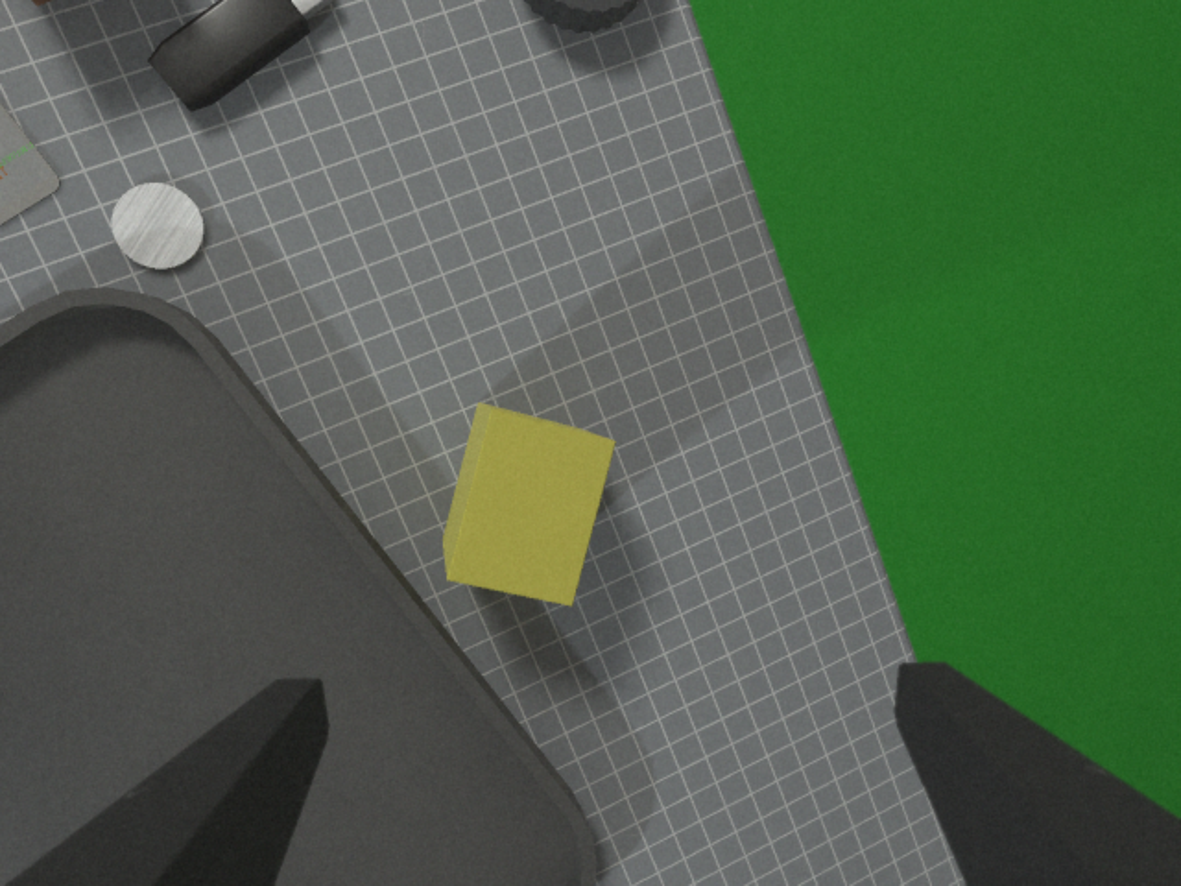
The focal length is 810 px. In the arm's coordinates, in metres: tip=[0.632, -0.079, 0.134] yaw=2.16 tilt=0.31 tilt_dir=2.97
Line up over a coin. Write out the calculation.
Coin: at (157, 226)
Going straight down, the gripper lands at: (531, 560)
Offset right in the image ≈ -0.095 m
Offset up in the image ≈ 0.091 m
Image right, in the arm's axes = (cos(yaw), sin(yaw)) = (cos(2.16), sin(2.16)) = (-0.556, 0.831)
Image up, in the arm's axes = (-sin(yaw), cos(yaw)) = (-0.831, -0.556)
Move = offset right × image right + offset up × image up = -0.095 × (-0.556, 0.831) + 0.091 × (-0.831, -0.556) = (-0.023, -0.130) m
Target = tip + move = (0.632, -0.079) + (-0.023, -0.130) = (0.609, -0.209) m
Length of the move = √((-0.023)² + (-0.130)²) = 0.132 m
Lined up before moving (within 0.02 m)? 0.132 ≥ 0.02, so no
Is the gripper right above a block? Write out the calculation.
Block: at (524, 504)
Going straight down, the gripper lands at: (531, 560)
Offset right in the image ≈ -0.001 m
Offset up in the image ≈ 0.014 m
Image right, in the arm's axes = (cos(yaw), sin(yaw)) = (cos(2.16), sin(2.16)) = (-0.556, 0.831)
Image up, in the arm's axes = (-sin(yaw), cos(yaw)) = (-0.831, -0.556)
Move = offset right × image right + offset up × image up = -0.001 × (-0.556, 0.831) + 0.014 × (-0.831, -0.556) = (-0.011, -0.009) m
Target = tip + move = (0.632, -0.079) + (-0.011, -0.009) = (0.621, -0.088) m
Length of the move = √((-0.011)² + (-0.009)²) = 0.014 m
Lined up (within 0.02 m)? 0.014 < 0.02, so yes
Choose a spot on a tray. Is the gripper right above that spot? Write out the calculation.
Tray: at (218, 598)
Going straight down, the gripper lands at: (531, 560)
Offset right in the image ≈ -0.086 m
Offset up in the image ≈ -0.016 m
Image right, in the arm's axes = (cos(yaw), sin(yaw)) = (cos(2.16), sin(2.16)) = (-0.556, 0.831)
Image up, in the arm's axes = (-sin(yaw), cos(yaw)) = (-0.831, -0.556)
Move = offset right × image right + offset up × image up = -0.086 × (-0.556, 0.831) + (-0.016) × (-0.831, -0.556) = (0.061, -0.063) m
Target = tip + move = (0.632, -0.079) + (0.061, -0.063) = (0.693, -0.142) m
Length of the move = √(0.061² + (-0.063)²) = 0.088 m
Lined up (within 0.02 m)? 0.088 ≥ 0.02, so no
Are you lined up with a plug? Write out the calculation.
Plug: at (229, 47)
Going straight down, the gripper lands at: (531, 560)
Offset right in the image ≈ -0.071 m
Offset up in the image ≈ 0.138 m
Image right, in the arm's axes = (cos(yaw), sin(yaw)) = (cos(2.16), sin(2.16)) = (-0.556, 0.831)
Image up, in the arm's axes = (-sin(yaw), cos(yaw)) = (-0.831, -0.556)
Move = offset right × image right + offset up × image up = -0.071 × (-0.556, 0.831) + 0.138 × (-0.831, -0.556) = (-0.075, -0.136) m
Target = tip + move = (0.632, -0.079) + (-0.075, -0.136) = (0.557, -0.215) m
Length of the move = √((-0.075)² + (-0.136)²) = 0.155 m
Lined up (within 0.02 m)? 0.155 ≥ 0.02, so no
